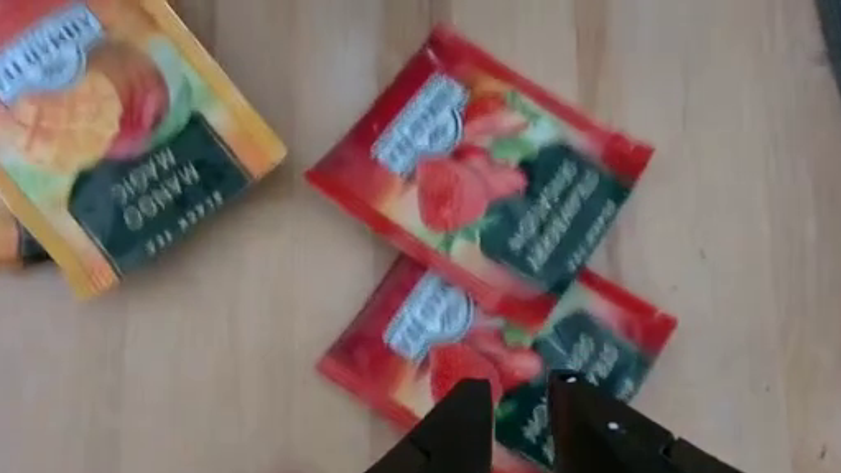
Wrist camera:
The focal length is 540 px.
how wide the red bag at pixel (479,173) is?
It measures about 7.3 cm.

Taking depth into account, what's the distance between the orange-yellow tea sachet at pixel (102,124) and the red bag at pixel (479,173)?
Just about 9.8 cm.

What's the depth of the orange-yellow tea sachet at pixel (102,124) in this frame?
Roughly 13.7 cm.

